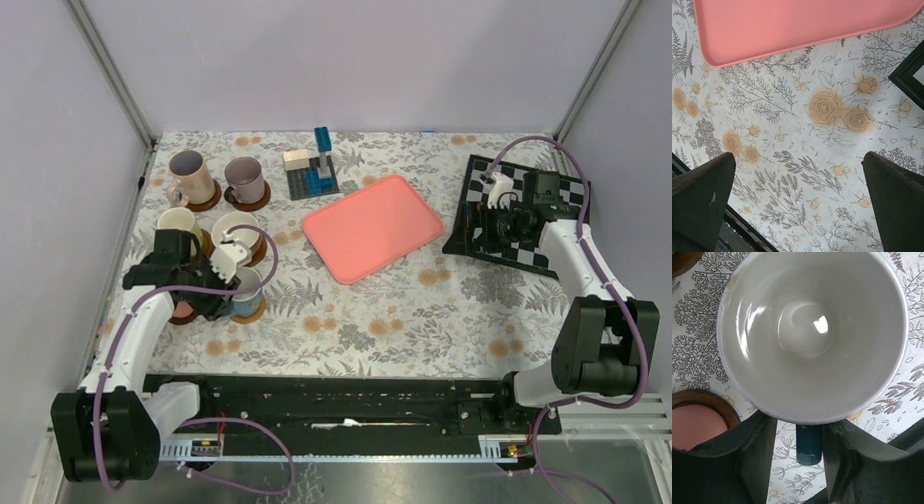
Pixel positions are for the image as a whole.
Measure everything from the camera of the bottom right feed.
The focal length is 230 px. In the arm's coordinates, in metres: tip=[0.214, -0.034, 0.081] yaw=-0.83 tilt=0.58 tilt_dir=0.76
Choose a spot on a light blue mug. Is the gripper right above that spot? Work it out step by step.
Light blue mug: pixel (811, 330)
Where the gripper would land: (797, 408)
Gap right in the image ≈ 0.008 m
Gap up in the image ≈ 0.050 m
Image right, in the arm's axes = (cos(yaw), sin(yaw)) = (cos(-0.83), sin(-0.83)) = (0.675, -0.738)
Image up, in the arm's axes = (-sin(yaw), cos(yaw)) = (0.738, 0.675)
Move = gap right * image right + gap up * image up = 0.008 * (0.675, -0.738) + 0.050 * (0.738, 0.675) = (0.042, 0.028) m
New position = tip + move = (0.214, -0.034) + (0.042, 0.028) = (0.256, -0.006) m
Distance to move = sqrt(0.042^2 + 0.028^2) = 0.050 m
Lined up (within 0.02 m)? 0.050 >= 0.02, so no
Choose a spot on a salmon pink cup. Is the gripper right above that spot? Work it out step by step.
Salmon pink cup: pixel (677, 428)
Where the gripper would land: (797, 408)
Gap right in the image ≈ -0.090 m
Gap up in the image ≈ -0.022 m
Image right, in the arm's axes = (cos(yaw), sin(yaw)) = (cos(-0.83), sin(-0.83)) = (0.675, -0.738)
Image up, in the arm's axes = (-sin(yaw), cos(yaw)) = (0.738, 0.675)
Move = gap right * image right + gap up * image up = -0.090 * (0.675, -0.738) + (-0.022) * (0.738, 0.675) = (-0.077, 0.052) m
New position = tip + move = (0.214, -0.034) + (-0.077, 0.052) = (0.137, 0.018) m
Distance to move = sqrt((-0.077)^2 + 0.052^2) = 0.093 m
Lined up (within 0.02 m)? 0.093 >= 0.02, so no
